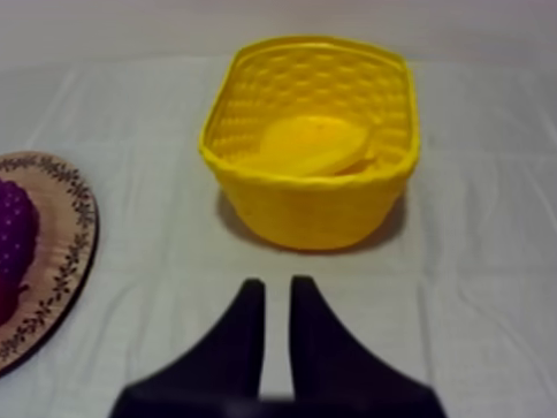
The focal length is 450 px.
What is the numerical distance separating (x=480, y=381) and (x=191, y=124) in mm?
423

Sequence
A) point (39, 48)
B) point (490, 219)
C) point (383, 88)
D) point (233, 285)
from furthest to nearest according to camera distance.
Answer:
point (39, 48) > point (383, 88) > point (490, 219) > point (233, 285)

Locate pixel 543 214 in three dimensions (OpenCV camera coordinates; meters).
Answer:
(0.288, 0.006, 0.426)

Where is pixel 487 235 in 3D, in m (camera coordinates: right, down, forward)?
(0.208, 0.026, 0.411)

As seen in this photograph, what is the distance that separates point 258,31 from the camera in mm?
619

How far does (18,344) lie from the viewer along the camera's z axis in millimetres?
335

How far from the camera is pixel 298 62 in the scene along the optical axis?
47.8 cm

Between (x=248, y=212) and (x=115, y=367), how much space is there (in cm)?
17.4

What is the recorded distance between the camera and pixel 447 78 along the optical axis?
59.3 centimetres

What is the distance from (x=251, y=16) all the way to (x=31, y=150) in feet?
1.174

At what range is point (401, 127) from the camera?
1.391 ft

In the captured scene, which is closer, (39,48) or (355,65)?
(355,65)

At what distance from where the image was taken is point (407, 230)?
41.9 cm

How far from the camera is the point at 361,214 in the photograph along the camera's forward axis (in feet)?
1.178

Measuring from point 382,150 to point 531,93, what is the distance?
0.306 m

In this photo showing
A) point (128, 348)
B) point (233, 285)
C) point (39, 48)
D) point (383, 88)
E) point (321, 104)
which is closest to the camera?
point (128, 348)

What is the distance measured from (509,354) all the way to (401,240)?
5.86 inches

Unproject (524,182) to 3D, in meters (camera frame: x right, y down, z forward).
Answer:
(0.281, -0.031, 0.458)

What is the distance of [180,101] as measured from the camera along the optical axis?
1.859 ft

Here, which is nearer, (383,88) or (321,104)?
(383,88)

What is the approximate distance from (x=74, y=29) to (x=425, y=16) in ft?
1.770

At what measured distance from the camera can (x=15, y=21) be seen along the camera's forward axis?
604mm
